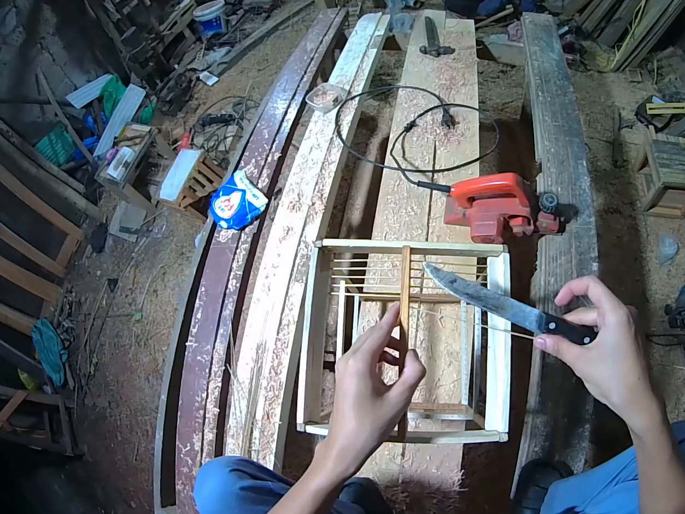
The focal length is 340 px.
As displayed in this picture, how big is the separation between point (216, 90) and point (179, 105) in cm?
30.4

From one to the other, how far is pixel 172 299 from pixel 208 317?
3.076ft

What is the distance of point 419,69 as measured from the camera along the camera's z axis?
0.923 metres

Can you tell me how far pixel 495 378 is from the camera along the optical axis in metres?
0.314

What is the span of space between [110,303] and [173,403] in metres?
1.423

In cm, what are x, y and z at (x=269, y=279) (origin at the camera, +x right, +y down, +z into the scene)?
(-17.3, 5.4, 78.3)

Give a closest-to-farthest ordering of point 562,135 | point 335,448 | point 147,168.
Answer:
point 335,448
point 562,135
point 147,168

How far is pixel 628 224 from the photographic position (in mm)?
1039

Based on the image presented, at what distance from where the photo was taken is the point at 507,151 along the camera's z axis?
1197 mm

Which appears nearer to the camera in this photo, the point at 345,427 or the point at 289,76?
the point at 345,427

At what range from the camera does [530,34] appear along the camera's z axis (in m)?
0.898

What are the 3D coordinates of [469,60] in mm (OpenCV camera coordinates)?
(389, -643, 904)

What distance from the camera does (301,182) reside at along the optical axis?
2.842ft

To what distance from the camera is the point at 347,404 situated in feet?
0.932

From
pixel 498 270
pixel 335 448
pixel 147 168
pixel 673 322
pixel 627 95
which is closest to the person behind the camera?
pixel 335 448

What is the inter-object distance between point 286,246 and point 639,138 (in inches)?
66.24

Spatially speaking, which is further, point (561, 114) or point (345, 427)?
point (561, 114)

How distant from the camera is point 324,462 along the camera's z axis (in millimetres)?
268

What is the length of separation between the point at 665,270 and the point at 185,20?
4.075 m

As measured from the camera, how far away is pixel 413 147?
814 millimetres

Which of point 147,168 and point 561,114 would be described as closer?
point 561,114

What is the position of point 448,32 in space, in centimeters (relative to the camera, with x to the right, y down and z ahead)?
(35.3, -82.9, 98.9)

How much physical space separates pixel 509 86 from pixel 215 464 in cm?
189.8
